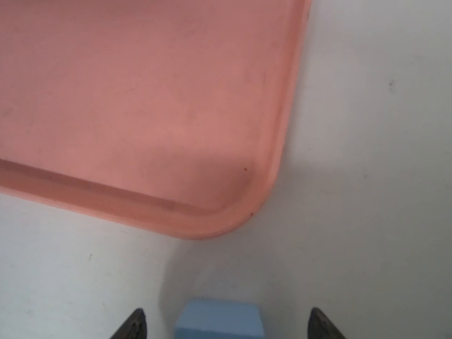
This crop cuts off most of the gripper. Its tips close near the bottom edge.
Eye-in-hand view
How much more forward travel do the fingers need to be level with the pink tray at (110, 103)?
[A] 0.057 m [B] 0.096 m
[A]
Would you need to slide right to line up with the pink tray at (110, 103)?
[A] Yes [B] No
[B]
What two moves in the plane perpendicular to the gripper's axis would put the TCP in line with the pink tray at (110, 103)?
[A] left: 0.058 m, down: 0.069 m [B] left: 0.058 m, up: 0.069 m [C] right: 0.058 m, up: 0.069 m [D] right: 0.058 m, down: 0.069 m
[B]
